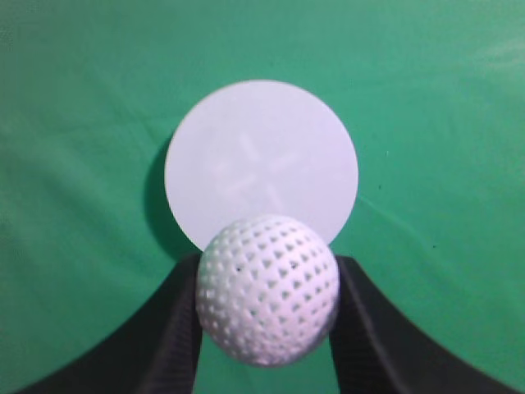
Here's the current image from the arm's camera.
With axes x right, y down, z forward, give the vector in centimeters that goes from the camera to the ball.
(0.1, 2.5, 9.0)
Provide the 3D position vector of the white disc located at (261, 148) in the camera's frame, axes x right, y down, z forward, in centimeters.
(-0.1, -2.2, 25.1)
